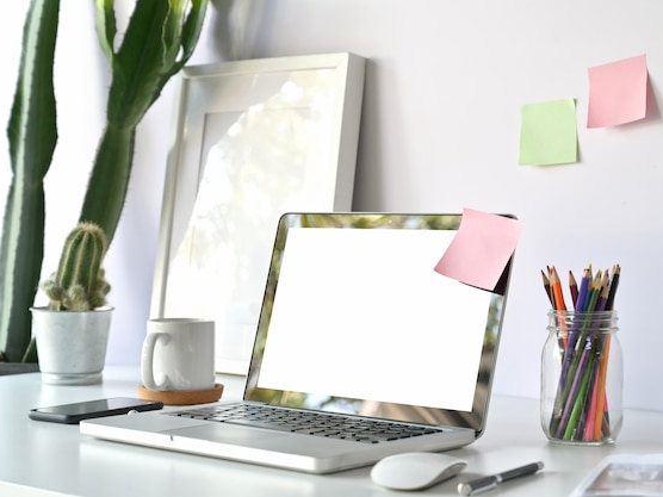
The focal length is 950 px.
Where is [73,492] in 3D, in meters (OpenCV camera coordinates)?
(-0.18, 0.17, 0.67)

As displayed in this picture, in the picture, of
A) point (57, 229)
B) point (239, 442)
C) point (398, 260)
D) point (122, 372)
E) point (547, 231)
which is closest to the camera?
point (239, 442)

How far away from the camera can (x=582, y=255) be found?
117 cm

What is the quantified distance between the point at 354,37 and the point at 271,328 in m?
0.52

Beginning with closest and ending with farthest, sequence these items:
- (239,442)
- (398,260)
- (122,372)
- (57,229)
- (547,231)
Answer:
(239,442)
(398,260)
(547,231)
(122,372)
(57,229)

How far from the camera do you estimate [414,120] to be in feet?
4.31

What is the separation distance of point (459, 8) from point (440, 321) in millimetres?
513

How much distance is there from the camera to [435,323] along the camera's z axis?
0.96 metres

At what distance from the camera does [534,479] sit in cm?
74

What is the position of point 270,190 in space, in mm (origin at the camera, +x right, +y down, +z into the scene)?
(-89, -84, 1376)

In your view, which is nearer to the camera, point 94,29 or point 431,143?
point 431,143

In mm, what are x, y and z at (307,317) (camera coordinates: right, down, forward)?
(-27, 75, 1037)

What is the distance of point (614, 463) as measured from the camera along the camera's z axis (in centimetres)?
74

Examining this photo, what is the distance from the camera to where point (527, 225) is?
47.6 inches

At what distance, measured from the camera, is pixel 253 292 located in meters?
1.37

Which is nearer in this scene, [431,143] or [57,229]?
[431,143]

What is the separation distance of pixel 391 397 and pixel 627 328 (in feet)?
1.15

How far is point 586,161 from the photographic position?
46.0 inches

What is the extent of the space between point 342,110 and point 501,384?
43 cm

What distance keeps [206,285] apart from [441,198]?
385 millimetres

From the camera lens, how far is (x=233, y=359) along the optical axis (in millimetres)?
1358

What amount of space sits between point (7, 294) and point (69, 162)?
29 centimetres
